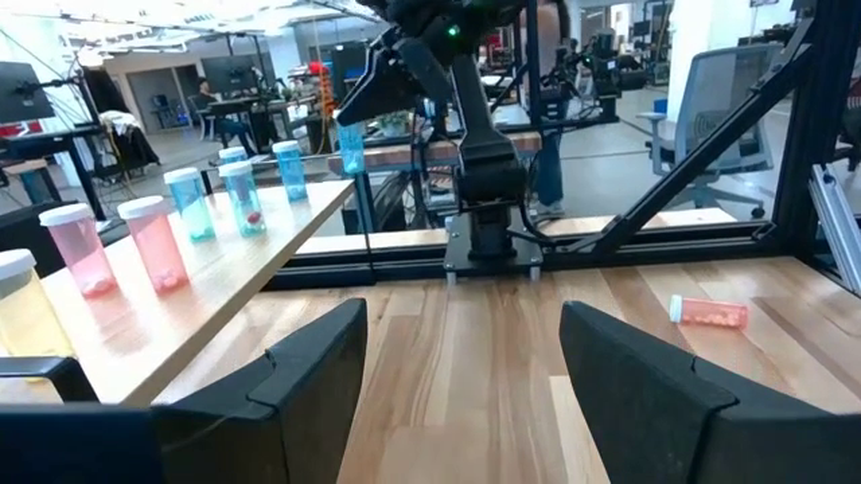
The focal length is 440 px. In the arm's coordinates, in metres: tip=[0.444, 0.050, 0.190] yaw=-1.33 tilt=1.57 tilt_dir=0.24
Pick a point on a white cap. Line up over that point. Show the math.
White cap: pixel (61, 215)
Where the gripper would land: below the image
Gap right in the image ≈ -0.254 m
Gap up in the image ≈ 0.172 m
Image right, in the arm's axes = (cos(yaw), sin(yaw)) = (cos(-1.33), sin(-1.33)) = (0.238, -0.971)
Image up, in the arm's axes = (-sin(yaw), cos(yaw)) = (0.971, 0.238)
Move = gap right × image right + gap up × image up = -0.254 × (0.238, -0.971) + 0.172 × (0.971, 0.238) = (0.107, 0.288) m
Goal = tip + move = (0.444, 0.050) + (0.107, 0.288) = (0.551, 0.338) m
Distance to move = √(0.107² + 0.288²) = 0.307 m
Lined up to begin with (within 0.02 m)? 0.307 ≥ 0.02, so no
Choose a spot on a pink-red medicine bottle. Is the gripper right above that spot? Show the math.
Pink-red medicine bottle: pixel (692, 311)
Where the gripper would land: below the image
Gap right in the image ≈ 0.222 m
Gap up in the image ≈ 0.287 m
Image right, in the arm's axes = (cos(yaw), sin(yaw)) = (cos(-1.33), sin(-1.33)) = (0.238, -0.971)
Image up, in the arm's axes = (-sin(yaw), cos(yaw)) = (0.971, 0.238)
Move = gap right × image right + gap up × image up = 0.222 × (0.238, -0.971) + 0.287 × (0.971, 0.238) = (0.332, -0.147) m
Goal = tip + move = (0.444, 0.050) + (0.332, -0.147) = (0.776, -0.097) m
Distance to move = √(0.332² + (-0.147)²) = 0.363 m
Lined up (within 0.02 m)? 0.363 ≥ 0.02, so no
